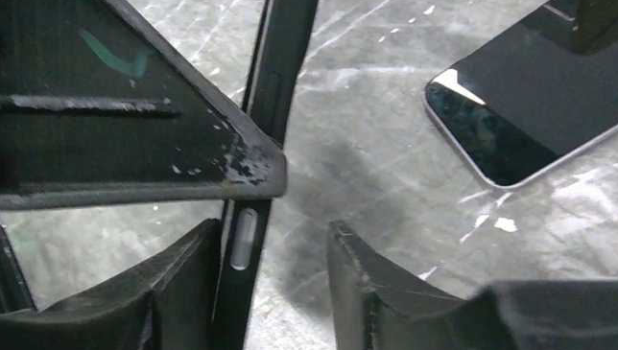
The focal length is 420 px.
Prompt: I'm trying to figure out if the spot at pixel column 568, row 233 or the spot at pixel column 136, row 138 is closer to the camera. Which?
A: the spot at pixel column 568, row 233
B: the spot at pixel column 136, row 138
Response: B

Prompt: I'm trying to figure out if the spot at pixel column 582, row 121 or the spot at pixel column 103, row 151 is closer to the camera. Which?
A: the spot at pixel column 103, row 151
B: the spot at pixel column 582, row 121
Response: A

Prompt: I'm trying to figure out if the spot at pixel column 121, row 233 or the spot at pixel column 426, row 178 is closer to the camera. Which?
A: the spot at pixel column 426, row 178
B: the spot at pixel column 121, row 233
Response: A

Prompt: The spot at pixel column 492, row 259 — depth?
A: 89 millimetres
B: 195 millimetres
Response: B

Prompt: need distance the spot at pixel column 492, row 259 to the spot at pixel column 136, row 138
A: 165 millimetres
B: 258 millimetres
Response: A

Prompt: How distant is the spot at pixel column 103, row 151 from the spot at pixel column 582, row 121?
A: 196 millimetres
B: 111 millimetres
Response: A

